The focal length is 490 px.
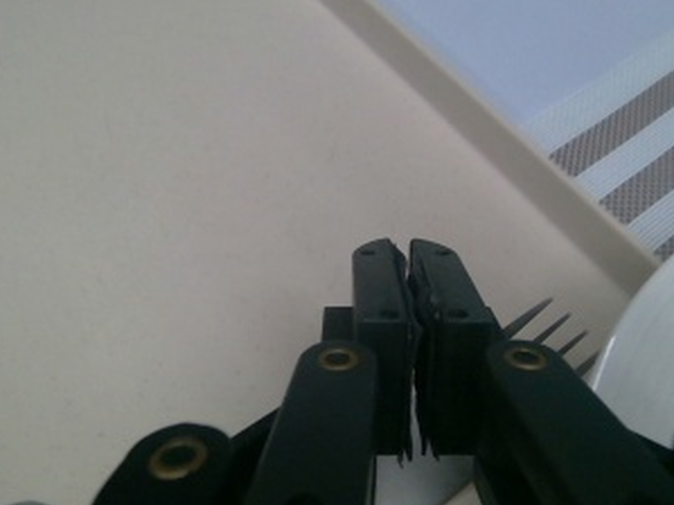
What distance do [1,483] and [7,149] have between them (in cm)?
10.6

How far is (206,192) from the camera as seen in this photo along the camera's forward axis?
0.523 ft

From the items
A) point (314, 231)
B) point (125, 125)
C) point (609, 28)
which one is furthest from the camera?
point (609, 28)

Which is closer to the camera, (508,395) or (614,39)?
(508,395)

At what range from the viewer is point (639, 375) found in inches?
3.92

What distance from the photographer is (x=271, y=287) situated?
0.144 metres

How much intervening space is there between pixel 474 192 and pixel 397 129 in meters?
0.035

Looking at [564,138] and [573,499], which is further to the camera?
[564,138]

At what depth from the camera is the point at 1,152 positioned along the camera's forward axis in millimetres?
168

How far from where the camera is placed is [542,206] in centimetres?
15.1

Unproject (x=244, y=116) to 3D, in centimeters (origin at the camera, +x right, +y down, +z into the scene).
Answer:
(-3.2, -4.8, 17.3)

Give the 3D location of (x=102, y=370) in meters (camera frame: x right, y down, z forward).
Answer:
(-0.063, 0.032, 0.135)

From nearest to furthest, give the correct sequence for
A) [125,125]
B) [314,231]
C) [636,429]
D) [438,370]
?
1. [438,370]
2. [636,429]
3. [314,231]
4. [125,125]

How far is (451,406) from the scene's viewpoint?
7.4 centimetres

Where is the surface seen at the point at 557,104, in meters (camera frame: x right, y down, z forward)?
(0.081, -0.054, 0.176)

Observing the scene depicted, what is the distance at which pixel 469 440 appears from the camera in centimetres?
7.5

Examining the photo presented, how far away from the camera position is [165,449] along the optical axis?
0.060 meters

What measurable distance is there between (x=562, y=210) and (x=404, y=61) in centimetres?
7.6

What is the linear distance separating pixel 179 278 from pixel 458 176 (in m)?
0.093

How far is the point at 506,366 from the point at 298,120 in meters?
0.126

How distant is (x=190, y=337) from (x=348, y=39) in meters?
0.124

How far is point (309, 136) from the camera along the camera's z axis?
0.168m

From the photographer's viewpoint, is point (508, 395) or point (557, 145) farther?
point (557, 145)
